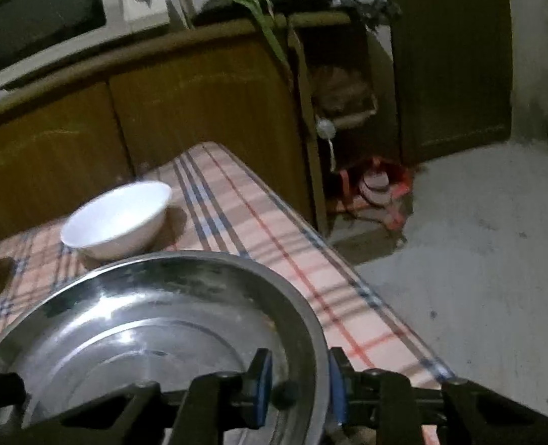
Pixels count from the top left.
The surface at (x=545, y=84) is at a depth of 158.6 centimetres.
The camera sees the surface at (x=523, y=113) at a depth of 170.5 centimetres.
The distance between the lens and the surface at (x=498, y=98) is 164.5 centimetres.
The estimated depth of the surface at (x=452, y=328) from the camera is 79.4 centimetres.
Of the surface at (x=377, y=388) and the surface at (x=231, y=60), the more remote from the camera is the surface at (x=231, y=60).
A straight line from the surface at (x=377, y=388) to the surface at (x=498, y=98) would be 205.8 centimetres long.
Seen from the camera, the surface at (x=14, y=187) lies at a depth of 66.3 centimetres.
